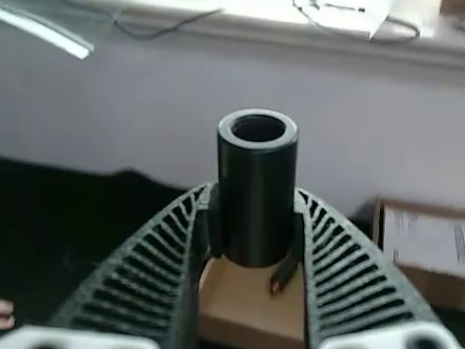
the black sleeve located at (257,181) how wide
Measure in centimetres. 2.0 centimetres
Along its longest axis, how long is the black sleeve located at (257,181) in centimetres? 4.3 centimetres
